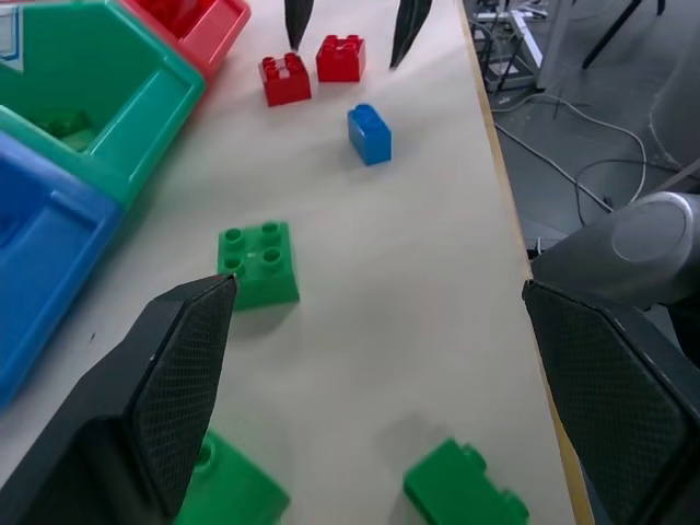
**Question:** Need depth of point [60, 351] from the camera. I need it in inches. A rough figure will do.
**Answer:** I'd estimate 7in.

**Question:** Distance between point [137, 373] and point [102, 233] please
I need it in inches. A rough figure will do.
**Answer:** 6in

**Question:** What's the z-distance of point [37, 394] from the camera? I need it in inches. A rough figure will do.
**Answer:** The camera is 7in from point [37, 394].

**Question:** What's the camera depth reading for point [102, 233]? I need it in inches. A rough figure will do.
**Answer:** I'd estimate 7in.

**Question:** is point [368, 317] behind point [534, 469] depth-wise
**Answer:** yes

